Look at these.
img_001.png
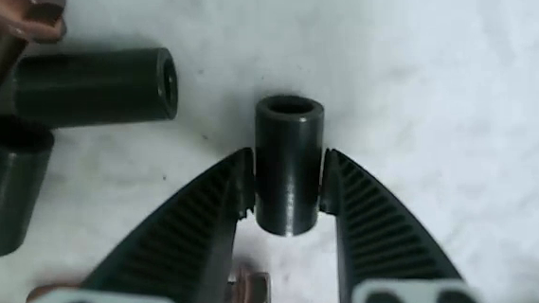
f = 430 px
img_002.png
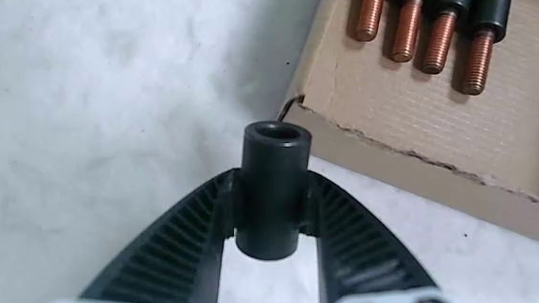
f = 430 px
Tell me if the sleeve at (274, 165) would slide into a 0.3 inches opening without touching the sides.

no

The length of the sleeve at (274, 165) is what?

Maybe 1.6 inches.

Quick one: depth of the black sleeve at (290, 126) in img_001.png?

Close to 4.6 inches.

